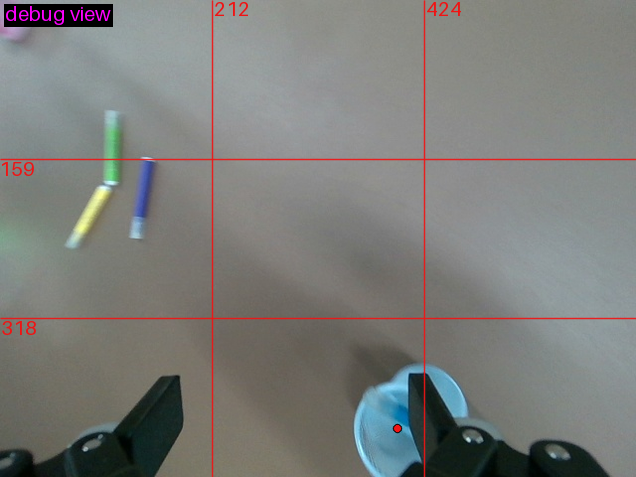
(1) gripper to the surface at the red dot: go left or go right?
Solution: Right.
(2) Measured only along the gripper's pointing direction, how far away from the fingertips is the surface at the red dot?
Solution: Approx. 0.212m.
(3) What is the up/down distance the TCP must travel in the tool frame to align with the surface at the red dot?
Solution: 0.160m down.
